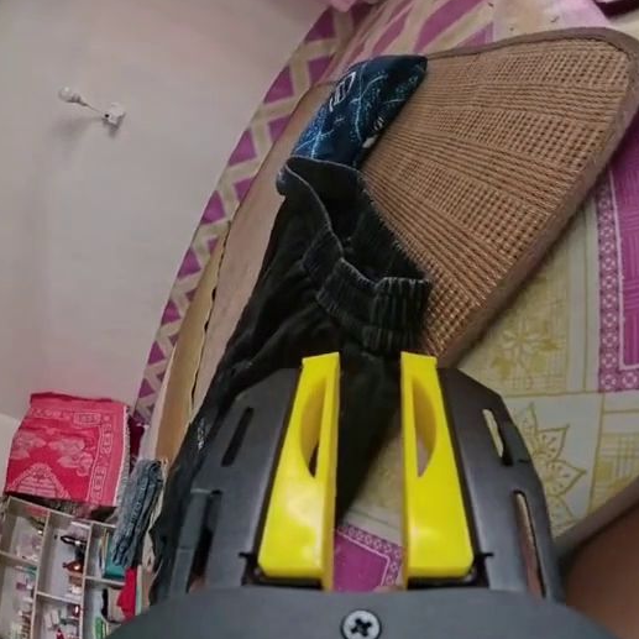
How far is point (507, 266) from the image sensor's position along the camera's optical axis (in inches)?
10.36

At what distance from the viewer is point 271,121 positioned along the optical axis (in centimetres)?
227.6

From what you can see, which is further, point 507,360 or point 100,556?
point 100,556

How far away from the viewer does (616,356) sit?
6.81 inches

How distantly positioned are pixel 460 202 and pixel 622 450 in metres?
0.29

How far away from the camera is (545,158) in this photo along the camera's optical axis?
10.30 inches

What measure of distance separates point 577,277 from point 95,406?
4.37m

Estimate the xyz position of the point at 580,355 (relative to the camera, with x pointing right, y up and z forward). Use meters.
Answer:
(0.178, -0.020, 0.197)

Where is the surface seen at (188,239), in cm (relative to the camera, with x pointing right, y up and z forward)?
(-106.6, 66.1, 275.7)

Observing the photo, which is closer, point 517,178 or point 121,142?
point 517,178

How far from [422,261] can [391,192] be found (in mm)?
170

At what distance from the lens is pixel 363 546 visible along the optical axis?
303 millimetres

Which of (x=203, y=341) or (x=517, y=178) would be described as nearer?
(x=517, y=178)

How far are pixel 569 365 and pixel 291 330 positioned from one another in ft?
1.30

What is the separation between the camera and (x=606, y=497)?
5.97 inches

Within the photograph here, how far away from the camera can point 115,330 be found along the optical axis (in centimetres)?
313.4

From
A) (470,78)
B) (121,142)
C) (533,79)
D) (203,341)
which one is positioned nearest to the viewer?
(533,79)

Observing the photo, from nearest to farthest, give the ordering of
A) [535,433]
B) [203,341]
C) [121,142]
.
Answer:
1. [535,433]
2. [203,341]
3. [121,142]

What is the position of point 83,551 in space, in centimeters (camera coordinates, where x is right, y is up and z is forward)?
(-253.3, -221.2, 264.4)

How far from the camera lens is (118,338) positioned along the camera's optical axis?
3.18m

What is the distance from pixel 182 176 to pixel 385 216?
97.25 inches

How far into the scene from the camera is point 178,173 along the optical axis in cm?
245.5

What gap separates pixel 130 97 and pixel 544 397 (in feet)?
9.63
